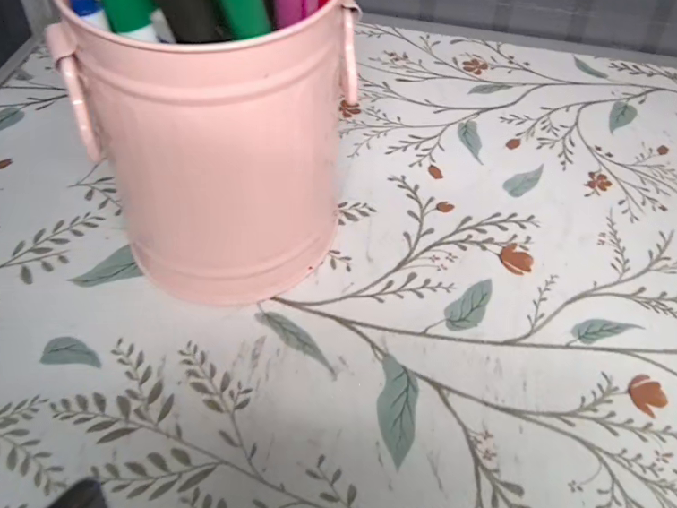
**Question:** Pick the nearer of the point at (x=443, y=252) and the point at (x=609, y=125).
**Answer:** The point at (x=443, y=252) is the nearer one.

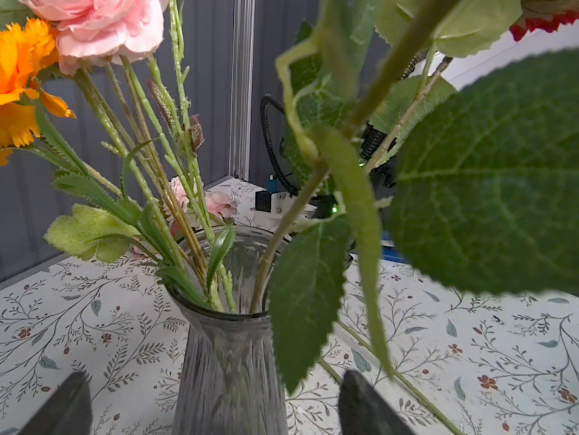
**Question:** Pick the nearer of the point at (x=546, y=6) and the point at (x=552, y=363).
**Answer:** The point at (x=546, y=6) is the nearer one.

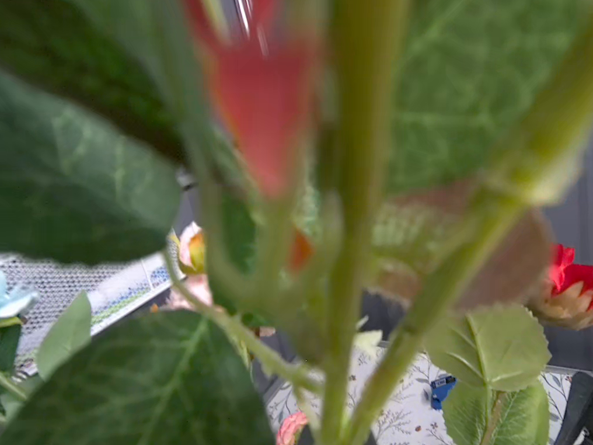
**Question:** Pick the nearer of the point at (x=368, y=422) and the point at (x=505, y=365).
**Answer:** The point at (x=368, y=422) is the nearer one.

